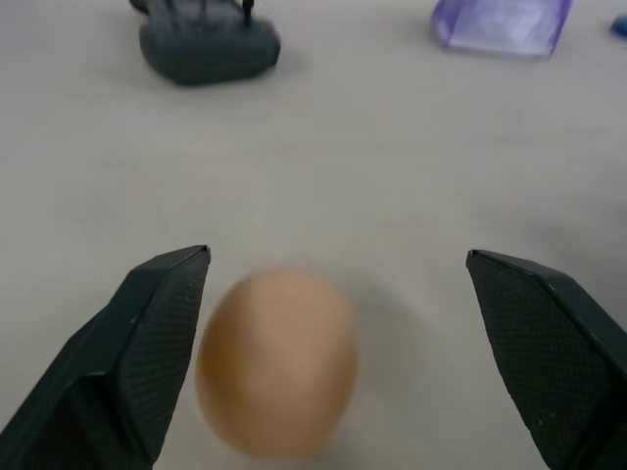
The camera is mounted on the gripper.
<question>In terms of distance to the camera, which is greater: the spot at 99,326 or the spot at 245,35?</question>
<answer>The spot at 245,35</answer>
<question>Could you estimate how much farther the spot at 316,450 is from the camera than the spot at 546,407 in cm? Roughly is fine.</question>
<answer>3 centimetres</answer>
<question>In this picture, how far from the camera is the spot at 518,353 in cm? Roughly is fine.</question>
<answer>8 centimetres</answer>
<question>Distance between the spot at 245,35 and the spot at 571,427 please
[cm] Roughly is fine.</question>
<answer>28 centimetres</answer>
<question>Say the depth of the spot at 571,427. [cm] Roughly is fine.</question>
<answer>6 centimetres</answer>
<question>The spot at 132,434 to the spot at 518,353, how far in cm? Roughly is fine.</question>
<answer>7 centimetres</answer>
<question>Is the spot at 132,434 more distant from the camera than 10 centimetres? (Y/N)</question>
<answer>N</answer>
